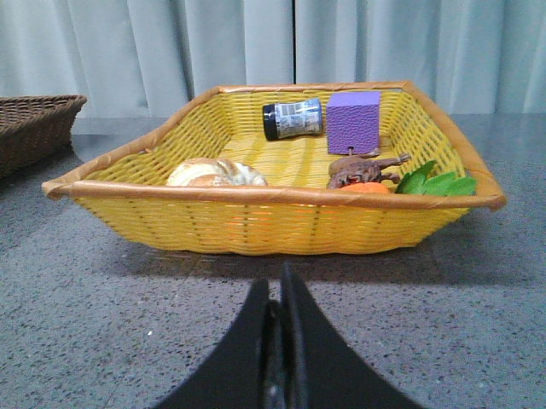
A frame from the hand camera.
1. How far does the camera sit from the yellow basket at <274, 221>? Answer in millimeters.
approx. 271 mm
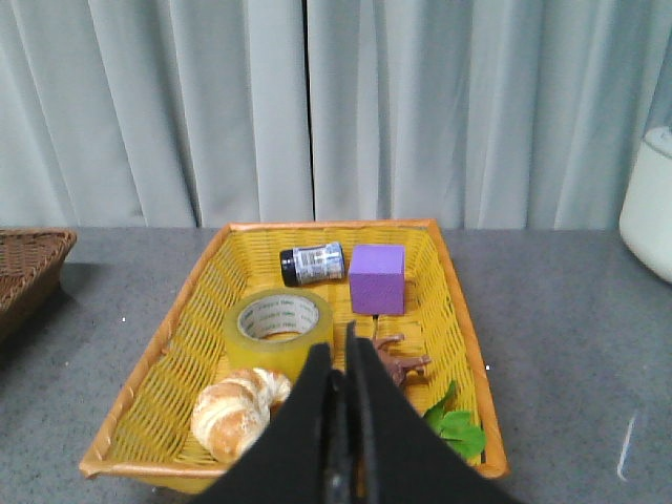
2. How far does the camera sit from the yellow basket at <462, 348>? Answer in millimeters.
approx. 464 mm
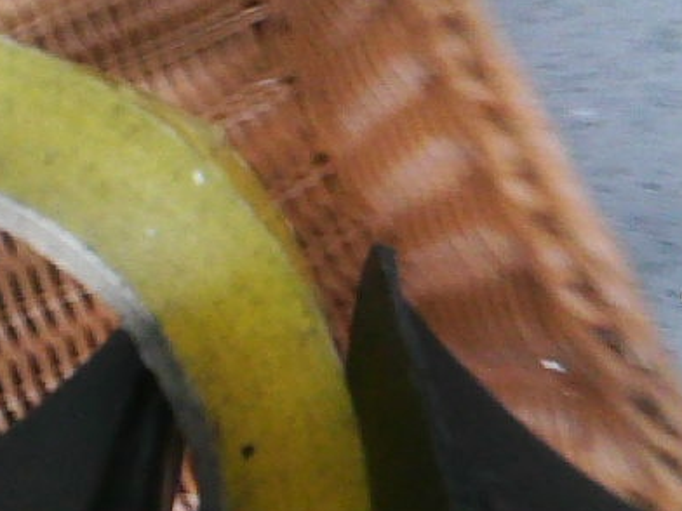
3. How far does the camera sit from the tape at <162, 237>? Answer in millimeters.
approx. 91 mm
